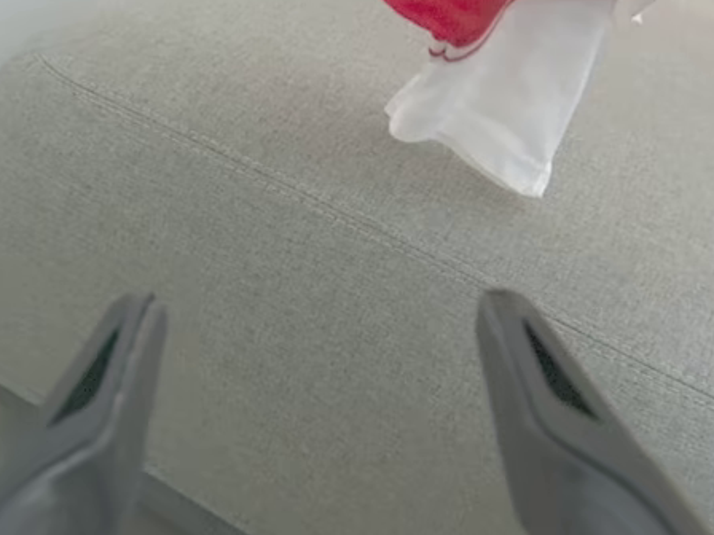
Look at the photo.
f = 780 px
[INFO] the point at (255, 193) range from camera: 40.9 cm
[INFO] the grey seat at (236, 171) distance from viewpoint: 41.3 cm
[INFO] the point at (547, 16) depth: 35.3 cm
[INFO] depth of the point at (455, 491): 40.8 cm
